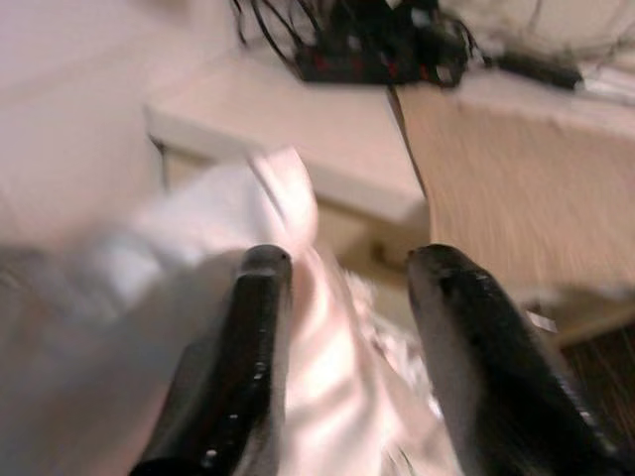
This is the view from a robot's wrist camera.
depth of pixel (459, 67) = 548 mm
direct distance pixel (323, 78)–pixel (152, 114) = 229 mm
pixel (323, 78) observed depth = 505 mm
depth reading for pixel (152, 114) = 363 mm
